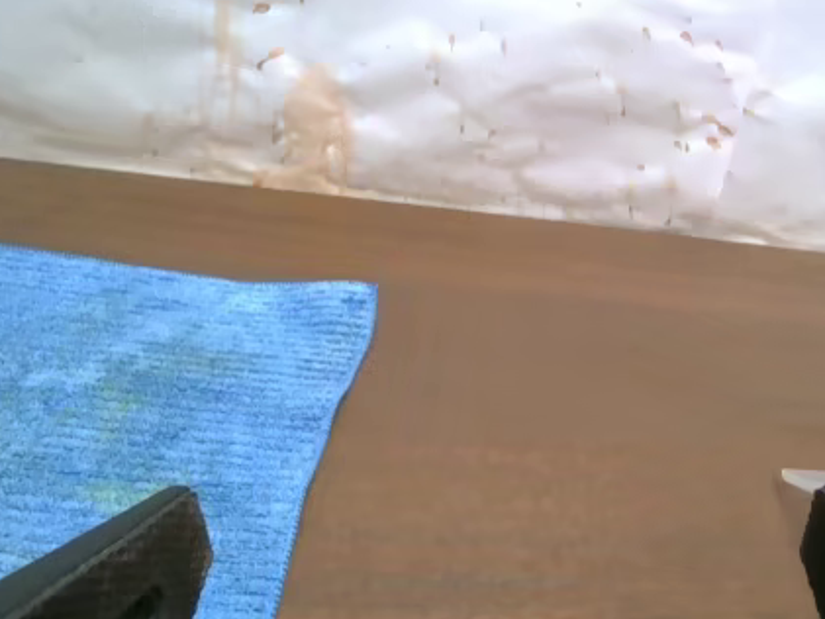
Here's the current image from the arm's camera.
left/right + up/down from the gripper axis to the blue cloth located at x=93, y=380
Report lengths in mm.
Shift 230 mm to the left and 123 mm down.
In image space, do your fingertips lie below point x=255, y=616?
No.
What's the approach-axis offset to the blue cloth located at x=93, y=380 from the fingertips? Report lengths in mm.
Around 201 mm forward.
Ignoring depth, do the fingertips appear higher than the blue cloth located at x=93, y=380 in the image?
No.
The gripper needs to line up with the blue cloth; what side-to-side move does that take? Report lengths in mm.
Maybe 230 mm to the left.
